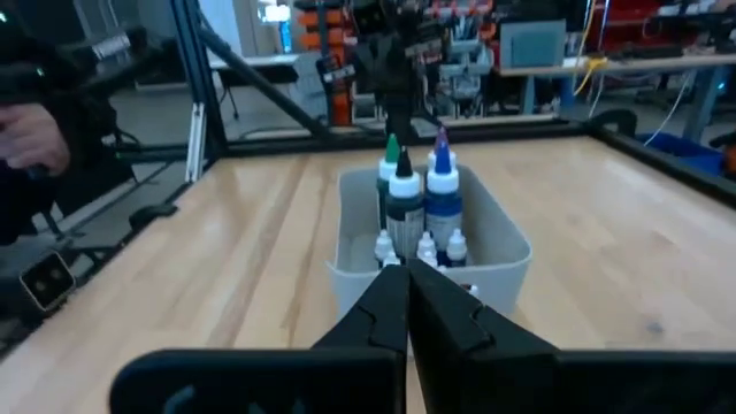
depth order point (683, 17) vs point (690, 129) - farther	point (683, 17)
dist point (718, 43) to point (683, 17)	3.6 feet
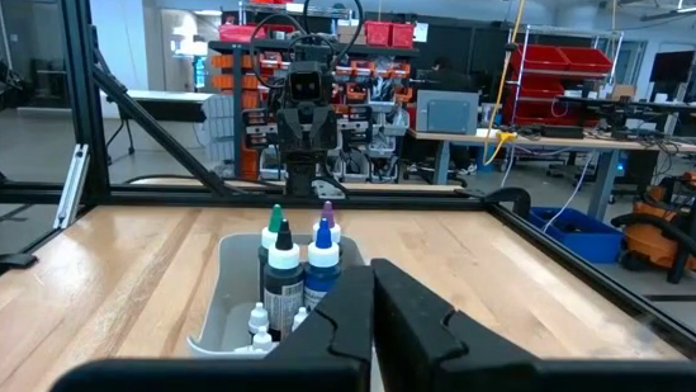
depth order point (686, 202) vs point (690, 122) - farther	point (690, 122)
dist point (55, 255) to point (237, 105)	7.1 feet
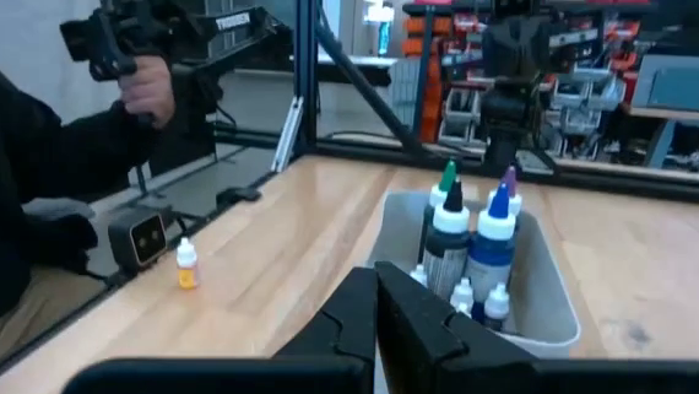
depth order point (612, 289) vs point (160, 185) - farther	point (160, 185)
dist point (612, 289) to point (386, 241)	0.8 feet
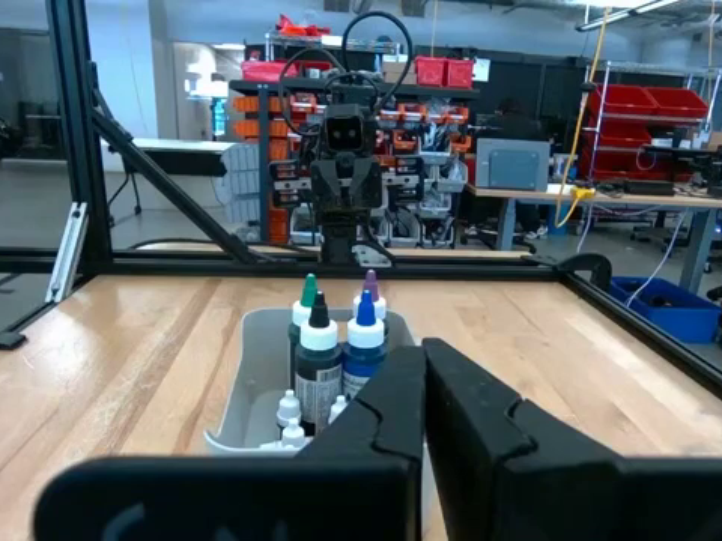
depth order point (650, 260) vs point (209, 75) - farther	point (209, 75)
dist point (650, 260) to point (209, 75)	12.6 feet
